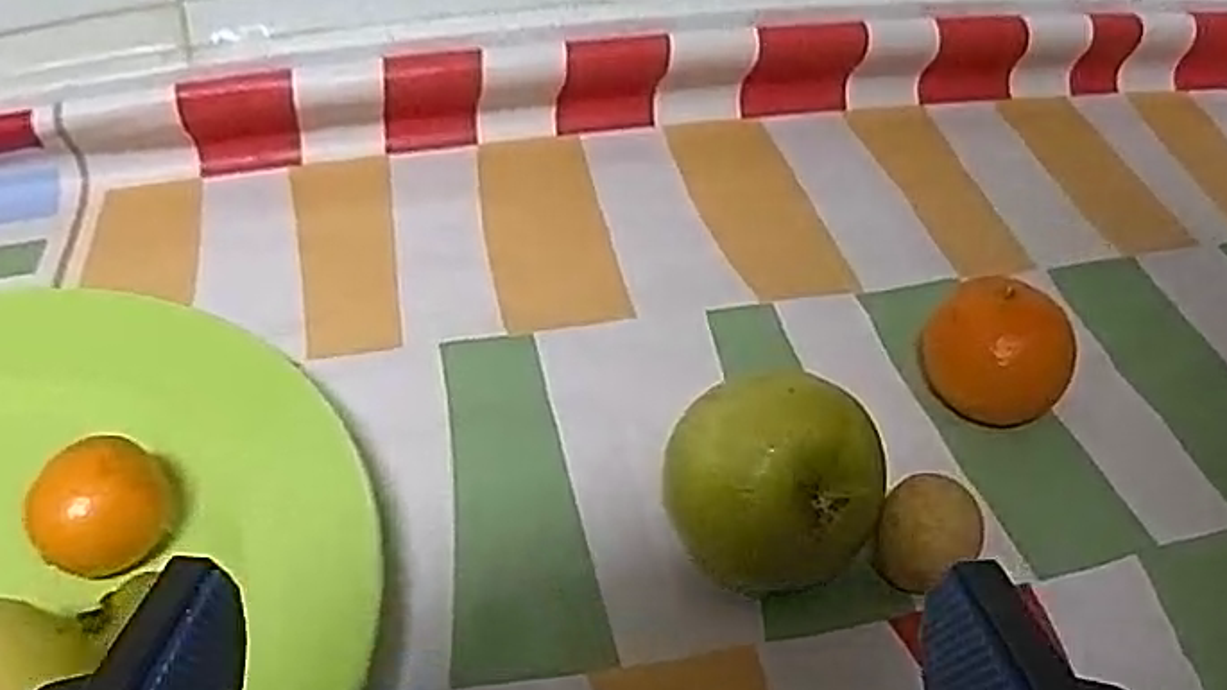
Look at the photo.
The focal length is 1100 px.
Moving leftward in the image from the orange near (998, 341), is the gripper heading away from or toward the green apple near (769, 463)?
toward
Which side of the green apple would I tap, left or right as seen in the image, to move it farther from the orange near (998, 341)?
right
